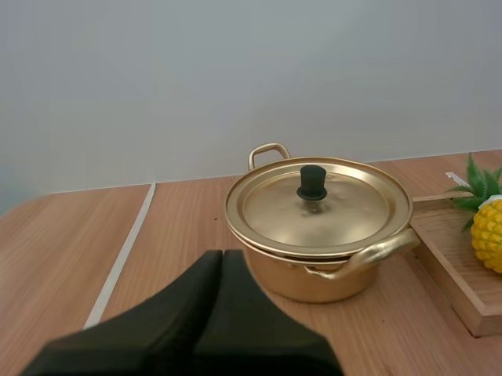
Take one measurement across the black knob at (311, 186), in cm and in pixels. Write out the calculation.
Physical size ≈ 3.1 cm
Edges: (311, 165), (311, 200)
Size in pixels = 200 - 165 = 35 px
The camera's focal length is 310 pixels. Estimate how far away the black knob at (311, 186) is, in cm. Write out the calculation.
Distance = focal length × physical size / size in pixels = 310 × 3.1 / 35 = 27.5 cm
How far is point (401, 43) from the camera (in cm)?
41.1
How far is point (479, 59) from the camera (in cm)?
42.7
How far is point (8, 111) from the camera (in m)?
0.43
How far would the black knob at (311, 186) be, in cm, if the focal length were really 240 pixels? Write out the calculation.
Distance = focal length × physical size / size in pixels = 240 × 3.1 / 35 = 21.3 cm
